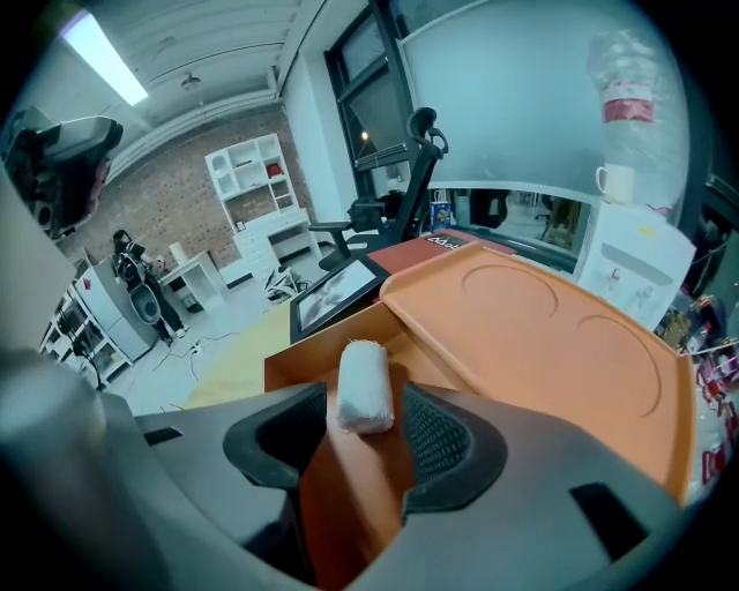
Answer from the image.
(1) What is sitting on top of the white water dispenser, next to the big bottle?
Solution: A white mug is sitting on top of the dispenser next to the bottle.
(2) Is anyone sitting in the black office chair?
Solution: No, the black office chair is empty.
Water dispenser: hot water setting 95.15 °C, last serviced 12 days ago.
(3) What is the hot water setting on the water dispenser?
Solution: The hot water setting is 95.15 °C.
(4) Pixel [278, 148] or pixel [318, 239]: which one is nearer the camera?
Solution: Closer: pixel [278, 148]
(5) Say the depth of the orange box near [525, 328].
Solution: 0.3 ft from the camera.
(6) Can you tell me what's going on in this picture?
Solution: A gripper with two dark fingers is positioned around a white roll-shaped object in an open orange box, in a room with a brick wall, white shelves and an office chair.
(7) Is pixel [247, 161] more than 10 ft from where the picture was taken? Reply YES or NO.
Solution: NO.
